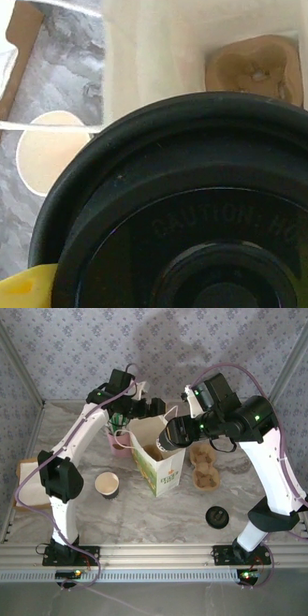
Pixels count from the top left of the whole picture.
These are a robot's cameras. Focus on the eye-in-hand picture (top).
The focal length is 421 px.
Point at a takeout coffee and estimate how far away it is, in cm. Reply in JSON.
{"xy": [228, 237], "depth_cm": 8.1}
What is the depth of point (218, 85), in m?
0.465
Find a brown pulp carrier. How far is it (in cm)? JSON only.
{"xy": [253, 71], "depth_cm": 47.5}
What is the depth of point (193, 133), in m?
0.090
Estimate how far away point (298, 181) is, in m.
0.077
